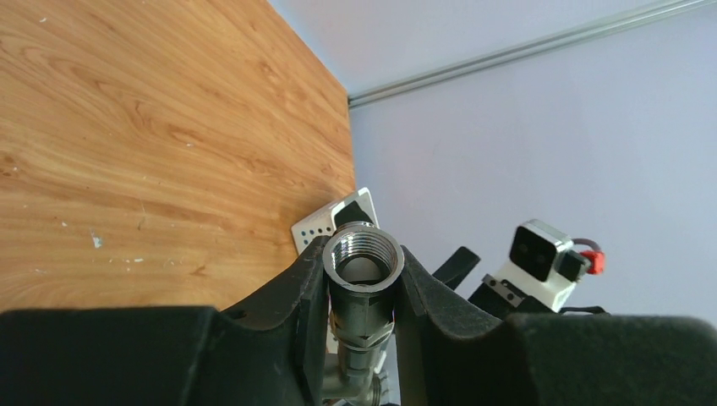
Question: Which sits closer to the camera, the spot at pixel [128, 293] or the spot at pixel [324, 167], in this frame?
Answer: The spot at pixel [128, 293]

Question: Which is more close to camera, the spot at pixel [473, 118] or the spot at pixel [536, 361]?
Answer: The spot at pixel [536, 361]

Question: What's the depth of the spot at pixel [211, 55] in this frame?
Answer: 49.7 cm

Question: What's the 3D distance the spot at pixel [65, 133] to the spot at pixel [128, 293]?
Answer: 14.8 cm

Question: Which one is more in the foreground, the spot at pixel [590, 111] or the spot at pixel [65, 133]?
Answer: The spot at pixel [65, 133]

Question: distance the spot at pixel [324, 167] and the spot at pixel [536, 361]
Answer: 75.3 cm

